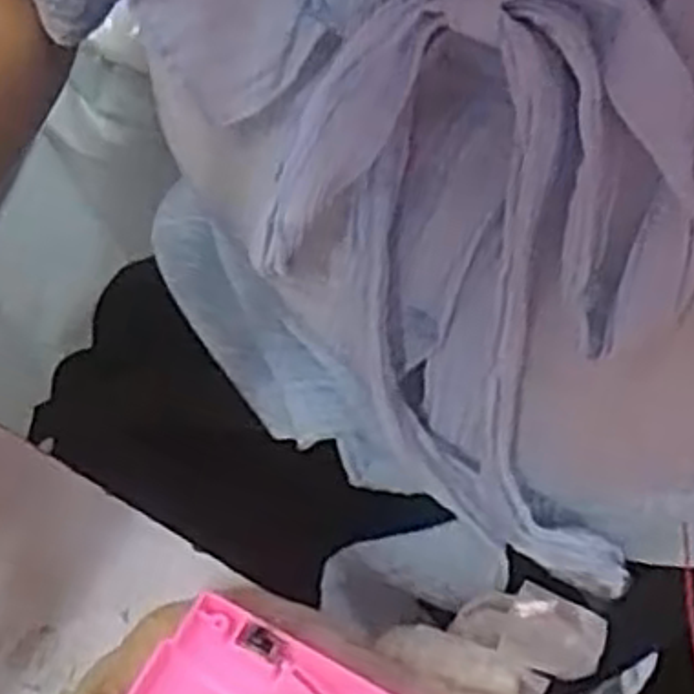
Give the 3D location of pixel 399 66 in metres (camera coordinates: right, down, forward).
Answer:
(0.011, -0.059, 0.231)

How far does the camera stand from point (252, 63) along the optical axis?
0.261 metres

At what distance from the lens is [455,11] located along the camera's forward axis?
22.1cm

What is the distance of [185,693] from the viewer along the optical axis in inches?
10.43

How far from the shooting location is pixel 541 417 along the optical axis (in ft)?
0.975

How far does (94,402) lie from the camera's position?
1.644ft

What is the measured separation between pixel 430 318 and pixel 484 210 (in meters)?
0.037

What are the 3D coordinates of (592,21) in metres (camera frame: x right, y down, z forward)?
(0.048, -0.064, 0.222)

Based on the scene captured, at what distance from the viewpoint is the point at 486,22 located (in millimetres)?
219

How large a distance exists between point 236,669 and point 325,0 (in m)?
0.160

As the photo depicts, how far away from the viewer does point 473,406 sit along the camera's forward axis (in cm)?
30.3

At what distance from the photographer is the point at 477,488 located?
32.5cm

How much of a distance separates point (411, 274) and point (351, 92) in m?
0.064

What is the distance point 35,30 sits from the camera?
380 millimetres

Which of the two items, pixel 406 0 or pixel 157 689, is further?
pixel 157 689

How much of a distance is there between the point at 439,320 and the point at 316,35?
0.263 feet

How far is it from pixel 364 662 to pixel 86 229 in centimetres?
66.6

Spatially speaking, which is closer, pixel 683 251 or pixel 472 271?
pixel 683 251

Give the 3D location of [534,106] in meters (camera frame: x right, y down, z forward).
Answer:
(0.037, -0.049, 0.226)
